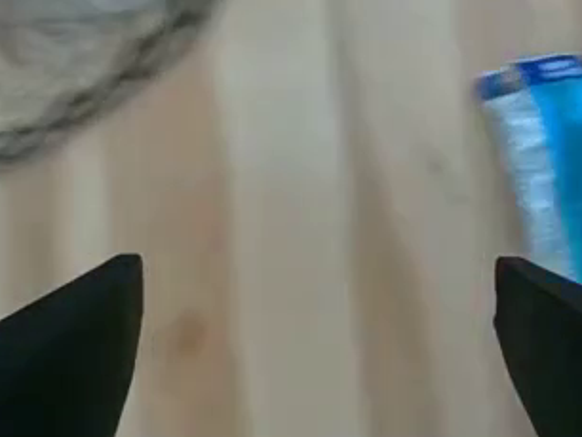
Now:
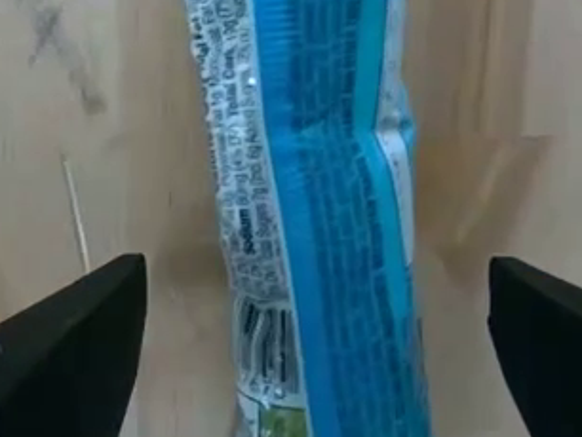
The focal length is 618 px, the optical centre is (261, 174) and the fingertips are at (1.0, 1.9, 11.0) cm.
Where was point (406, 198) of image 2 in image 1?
out of view
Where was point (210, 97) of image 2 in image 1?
[523, 191]
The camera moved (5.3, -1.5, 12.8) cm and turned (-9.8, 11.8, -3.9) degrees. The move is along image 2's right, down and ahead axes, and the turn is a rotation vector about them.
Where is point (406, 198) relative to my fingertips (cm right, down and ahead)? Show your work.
Match in image 1: out of view, so can't triangulate
Depth by eye ≈ 9.9 cm
Right of the camera = (x - centre x) × depth / focal length = (406 - 261) × 9.9 / 618 = 2.3 cm
Down from the camera = (y - centre y) × depth / focal length = (198 - 174) × 9.9 / 618 = 0.4 cm
From the fingertips = (right, down, depth) - fingertips = (2.3, 0.4, 9.9) - (1.0, 1.9, 11.0) = (1.3, -1.5, -1.1) cm
If I closed now, would that point be between the fingertips? maybe
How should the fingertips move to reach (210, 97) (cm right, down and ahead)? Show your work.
Match in image 1: (523, 191)
Lens distortion: small
Without the rotation = (523, 191) rotated by (9.8, -11.8, 3.9) degrees = (386, 99)
Parallax in x = 386 - 210 = 176 px
Pixels from centre = 386 - 261 = 125 px
Depth = (focal length × move right - pixels from centre × move ahead) / parallax = (618 × 5.3 - 125 × 12.8) / 176 = (3275.4 - 1600) / 176 = 1675.4 / 176 = 9.5 cm
Right of the camera = (x - centre x) × depth / focal length = (210 - 261) × 9.5 / 618 = -0.8 cm
Down from the camera = (y - centre y) × depth / focal length = (97 - 174) × 9.5 / 618 = -1.2 cm
From the fingertips = (right, down, depth) - fingertips = (-0.8, -1.2, 9.5) - (1.0, 1.9, 11.0) = (-1.8, -3.1, -1.5) cm
If I closed now, would that point be between the fingertips? no
